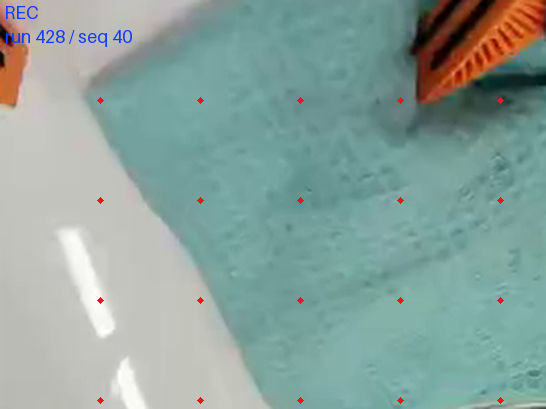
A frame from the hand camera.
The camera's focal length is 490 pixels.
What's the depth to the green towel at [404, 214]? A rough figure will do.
7 inches
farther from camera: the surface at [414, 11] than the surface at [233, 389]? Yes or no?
No
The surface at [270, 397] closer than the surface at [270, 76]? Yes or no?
No
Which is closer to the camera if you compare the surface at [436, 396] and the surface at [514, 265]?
The surface at [514, 265]
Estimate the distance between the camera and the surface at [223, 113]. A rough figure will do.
7 inches
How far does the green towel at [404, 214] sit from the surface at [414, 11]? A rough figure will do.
3 inches
